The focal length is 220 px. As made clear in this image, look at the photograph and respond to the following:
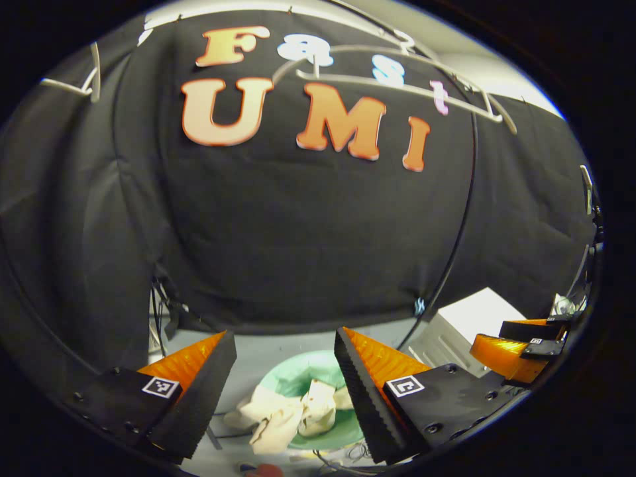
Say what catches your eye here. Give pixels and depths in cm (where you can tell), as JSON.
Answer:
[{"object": "white cabinet", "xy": [474, 315]}, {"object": "grey floor", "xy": [258, 351], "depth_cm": 91.2}, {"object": "cream clothes", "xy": [291, 411]}, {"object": "pale hanger", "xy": [391, 83]}, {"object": "green laundry hamper", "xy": [294, 373]}]

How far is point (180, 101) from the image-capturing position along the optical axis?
1.602ft

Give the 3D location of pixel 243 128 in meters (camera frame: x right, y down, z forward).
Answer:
(-0.245, -0.446, 0.619)

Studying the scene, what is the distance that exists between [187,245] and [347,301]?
88.0 cm

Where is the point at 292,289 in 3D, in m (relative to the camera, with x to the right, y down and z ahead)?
(-0.120, 0.282, 1.005)

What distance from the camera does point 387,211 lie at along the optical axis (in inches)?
35.96

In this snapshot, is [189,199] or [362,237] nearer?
[189,199]

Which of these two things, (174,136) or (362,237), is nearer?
(174,136)

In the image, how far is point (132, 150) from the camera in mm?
486

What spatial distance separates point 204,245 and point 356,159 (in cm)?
74.5

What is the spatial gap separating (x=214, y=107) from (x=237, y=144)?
0.636 feet

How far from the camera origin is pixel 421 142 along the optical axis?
793 mm

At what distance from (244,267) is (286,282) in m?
0.221

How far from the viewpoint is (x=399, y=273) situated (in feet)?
3.675

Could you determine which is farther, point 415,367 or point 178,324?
point 178,324

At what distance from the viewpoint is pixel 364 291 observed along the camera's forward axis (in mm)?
1111

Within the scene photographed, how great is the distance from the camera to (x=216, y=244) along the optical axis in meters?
0.810

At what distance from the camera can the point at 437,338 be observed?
642 mm
